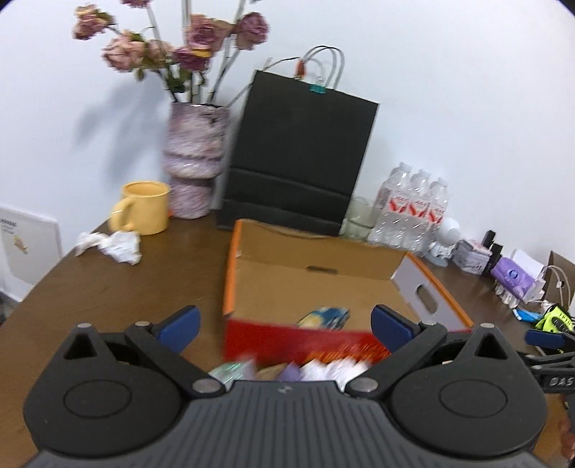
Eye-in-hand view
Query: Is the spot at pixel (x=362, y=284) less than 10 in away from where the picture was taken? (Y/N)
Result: N
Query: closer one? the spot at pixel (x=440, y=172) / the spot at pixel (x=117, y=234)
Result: The spot at pixel (x=117, y=234)
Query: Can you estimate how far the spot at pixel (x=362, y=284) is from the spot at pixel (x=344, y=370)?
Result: 10.2 in
